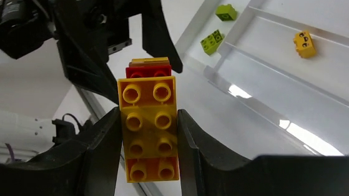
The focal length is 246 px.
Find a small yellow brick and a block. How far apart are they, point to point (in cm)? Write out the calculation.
Small yellow brick: pixel (304, 44), depth ≈ 37.3 cm
Block: pixel (148, 120), depth ≈ 13.5 cm
Difference across the image ≈ 24.2 cm
Depth difference = 37.3 - 13.5 = 23.8 cm
Straight-line distance = √(difference across the image² + depth difference²) = √(24.2² + 23.8²) = 33.9 cm
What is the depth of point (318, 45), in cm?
38.9
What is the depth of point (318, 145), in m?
0.346
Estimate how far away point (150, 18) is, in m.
0.302
